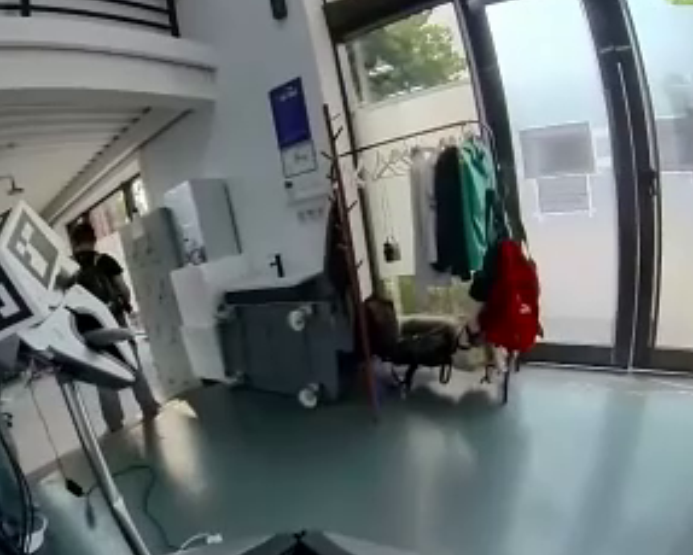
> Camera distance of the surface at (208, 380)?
3.02 metres
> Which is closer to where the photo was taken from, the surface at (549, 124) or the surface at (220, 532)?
The surface at (220, 532)
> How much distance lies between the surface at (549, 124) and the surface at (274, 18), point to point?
1.94 metres
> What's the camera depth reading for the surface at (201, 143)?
3.05 metres
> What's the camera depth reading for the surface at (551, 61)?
1.92 metres
